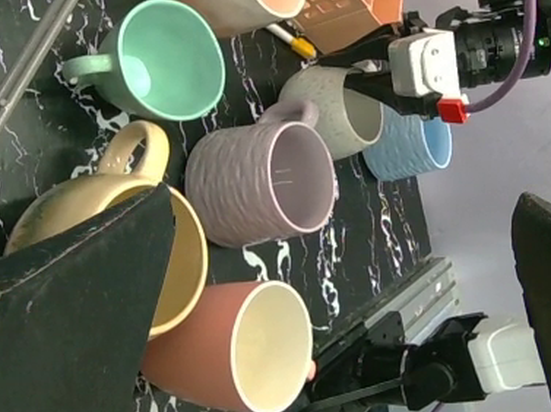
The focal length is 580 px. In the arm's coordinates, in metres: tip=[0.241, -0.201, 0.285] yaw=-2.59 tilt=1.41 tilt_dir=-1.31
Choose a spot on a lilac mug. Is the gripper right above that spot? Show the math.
Lilac mug: at (260, 183)
Where the gripper would land: left of the picture
Offset right in the picture ≈ 0.191 m
Offset up in the picture ≈ 0.080 m
Picture right, in the arm's axes = (cos(yaw), sin(yaw)) = (cos(-2.59), sin(-2.59)) = (-0.852, -0.524)
Picture up, in the arm's axes = (-sin(yaw), cos(yaw)) = (0.524, -0.852)
Move = offset right × picture right + offset up × picture up = 0.191 × (-0.852, -0.524) + 0.080 × (0.524, -0.852) = (-0.121, -0.168) m
New position = tip + move = (0.241, -0.201) + (-0.121, -0.168) = (0.120, -0.369) m
Length of the move = √((-0.121)² + (-0.168)²) = 0.207 m
Lined up (within 0.02 m)? 0.207 ≥ 0.02, so no
